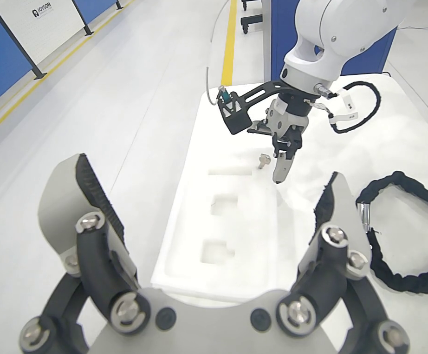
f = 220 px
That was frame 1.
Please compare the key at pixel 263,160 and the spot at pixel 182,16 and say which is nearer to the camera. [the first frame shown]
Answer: the key at pixel 263,160
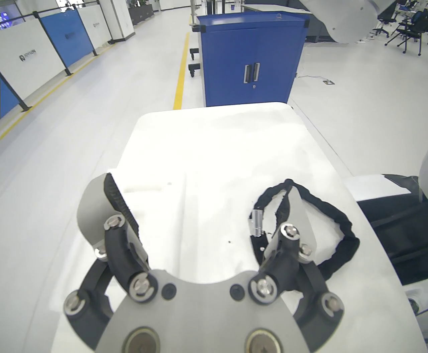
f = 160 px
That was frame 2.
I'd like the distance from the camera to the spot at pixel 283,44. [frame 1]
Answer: 1093 mm
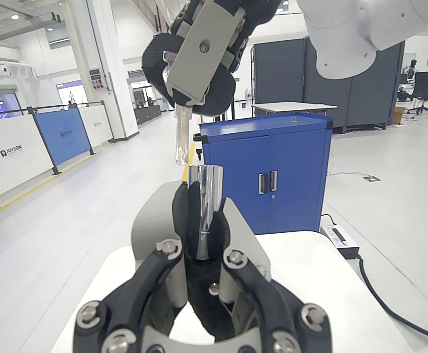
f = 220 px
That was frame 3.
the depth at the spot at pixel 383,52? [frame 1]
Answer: 1079 mm
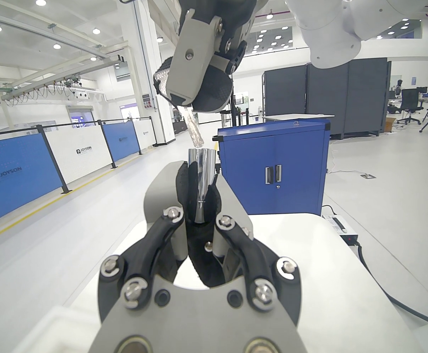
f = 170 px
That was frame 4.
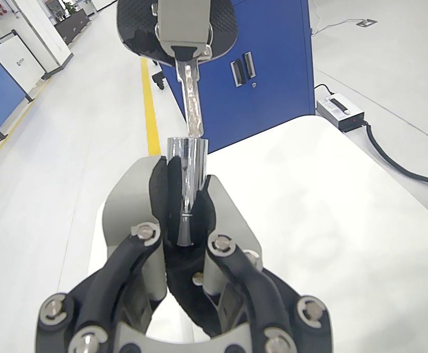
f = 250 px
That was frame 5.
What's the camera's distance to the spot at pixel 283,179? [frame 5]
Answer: 504 mm
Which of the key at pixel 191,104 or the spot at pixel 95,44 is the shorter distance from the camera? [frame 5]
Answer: the key at pixel 191,104
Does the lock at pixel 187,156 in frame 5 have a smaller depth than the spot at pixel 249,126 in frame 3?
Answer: yes
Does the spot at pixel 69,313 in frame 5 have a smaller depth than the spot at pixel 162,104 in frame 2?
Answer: yes
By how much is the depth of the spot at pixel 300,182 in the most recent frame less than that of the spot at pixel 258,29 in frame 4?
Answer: 4650 mm
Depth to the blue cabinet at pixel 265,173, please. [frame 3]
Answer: 1107 mm
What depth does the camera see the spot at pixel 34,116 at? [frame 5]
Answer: 3623 mm
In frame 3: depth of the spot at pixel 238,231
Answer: 100 mm
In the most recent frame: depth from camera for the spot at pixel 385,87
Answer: 1542 mm
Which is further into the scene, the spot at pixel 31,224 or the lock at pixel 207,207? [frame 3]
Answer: the spot at pixel 31,224
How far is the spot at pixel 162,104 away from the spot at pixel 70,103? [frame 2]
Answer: 1500 mm
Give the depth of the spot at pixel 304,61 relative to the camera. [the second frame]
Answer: 2546 mm
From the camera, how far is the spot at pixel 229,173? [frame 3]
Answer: 1098 mm
